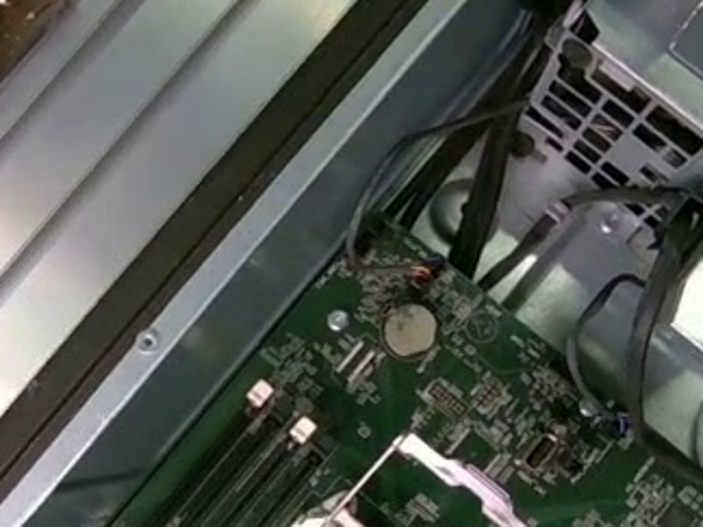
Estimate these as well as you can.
> What distance is point <174, 148> from the camera at? In metres, please. Answer in JSON.
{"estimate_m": 0.369}
> how much further back is point <376, 322> compared to point <179, 315>
In metres, please. Answer in JSON.
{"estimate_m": 0.148}
> Are the camera and point <621, 476> separated by more than 0.6 m? Answer in JSON.
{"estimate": false}
> Range to point <471, 430>? In metres, please. Answer in JSON.
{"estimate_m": 0.321}
> Depth reading at point <339, 250>? In metres, please. Answer in JSON.
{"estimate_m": 0.334}
> Give me the range from the camera to point <452, 222>. In metres, please. Answer in JSON.
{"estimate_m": 0.352}
> If you measured straight from point <174, 148> to point <452, 222> with a ruler, what would you get? In metres, please. Answer in JSON.
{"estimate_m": 0.121}
